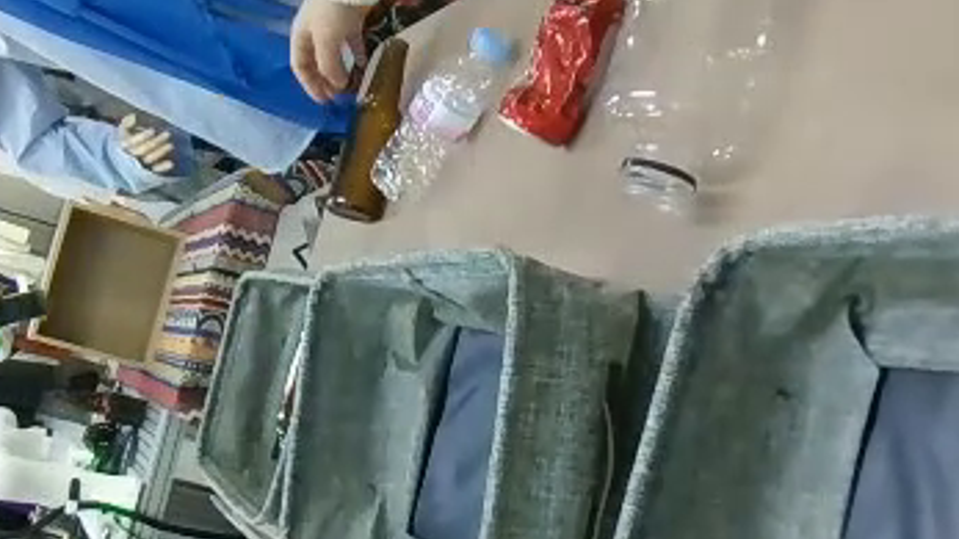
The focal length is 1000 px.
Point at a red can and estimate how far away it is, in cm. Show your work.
Pixel: (551, 103)
Edges: (538, 40), (601, 68)
Size in pixels = √((601 - 538)² + (68 - 40)²) = 69 px
True size ≈ 4.7 cm
Depth = focal length · true size / size in pixels = 1000 · 4.7 / 69 = 68.1 cm
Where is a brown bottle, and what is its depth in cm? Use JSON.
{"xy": [355, 200], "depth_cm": 98.4}
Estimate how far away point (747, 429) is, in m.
0.405
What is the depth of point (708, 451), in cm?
39.7
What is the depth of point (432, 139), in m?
0.837
